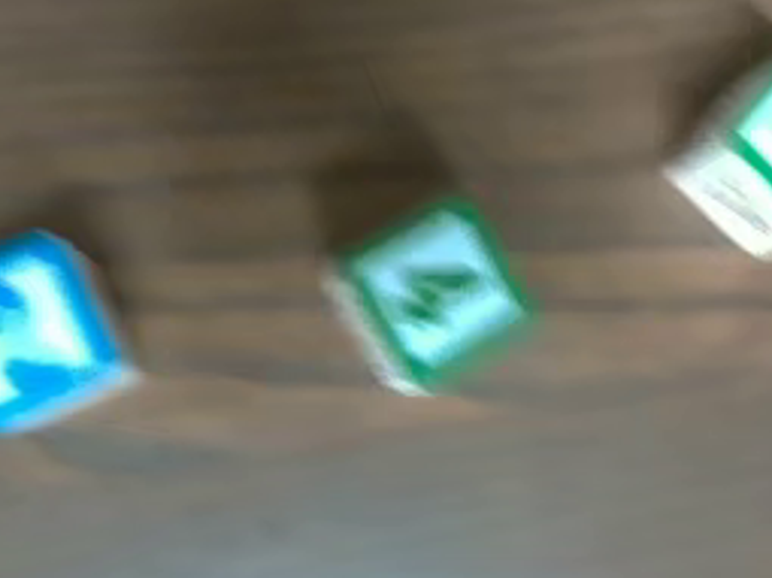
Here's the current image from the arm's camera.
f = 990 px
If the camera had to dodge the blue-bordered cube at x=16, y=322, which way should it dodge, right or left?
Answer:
right
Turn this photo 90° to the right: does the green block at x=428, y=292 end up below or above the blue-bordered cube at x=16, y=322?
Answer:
below
